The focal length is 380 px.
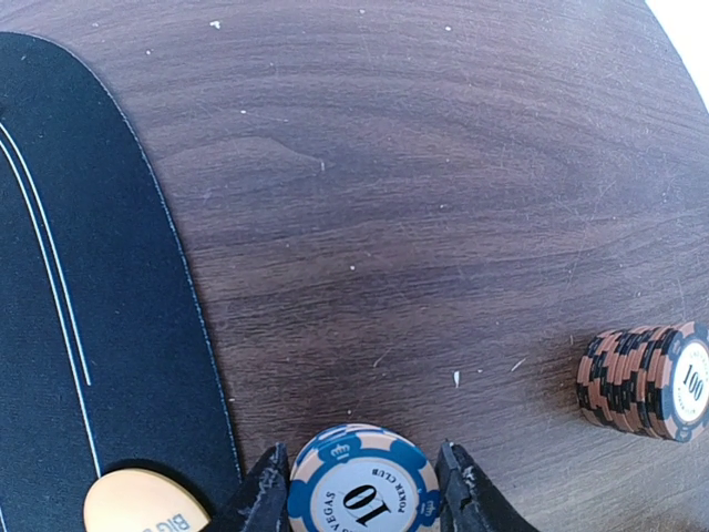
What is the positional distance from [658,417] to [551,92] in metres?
0.145

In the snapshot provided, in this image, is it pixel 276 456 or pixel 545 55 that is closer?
pixel 276 456

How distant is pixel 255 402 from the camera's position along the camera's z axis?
0.106m

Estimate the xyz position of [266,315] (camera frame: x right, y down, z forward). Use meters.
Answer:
(-0.029, 0.016, 0.113)

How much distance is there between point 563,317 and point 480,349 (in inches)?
1.48

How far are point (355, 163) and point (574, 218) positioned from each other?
0.091 meters

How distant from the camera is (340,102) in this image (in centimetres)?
13.3

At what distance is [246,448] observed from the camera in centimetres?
10.2

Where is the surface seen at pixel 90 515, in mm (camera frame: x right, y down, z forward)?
(-89, 84, 82)

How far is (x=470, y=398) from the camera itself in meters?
0.115

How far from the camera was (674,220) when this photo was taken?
14.7 centimetres

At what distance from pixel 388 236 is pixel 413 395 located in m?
0.052

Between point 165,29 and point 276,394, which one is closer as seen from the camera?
point 276,394

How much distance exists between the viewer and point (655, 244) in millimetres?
141

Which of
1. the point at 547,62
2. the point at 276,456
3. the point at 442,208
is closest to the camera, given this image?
the point at 276,456

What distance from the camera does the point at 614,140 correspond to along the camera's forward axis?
0.151 m

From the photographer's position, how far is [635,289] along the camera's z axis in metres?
0.134

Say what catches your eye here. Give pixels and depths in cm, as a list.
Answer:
- wooden tabletop (387, 166): 12.9 cm
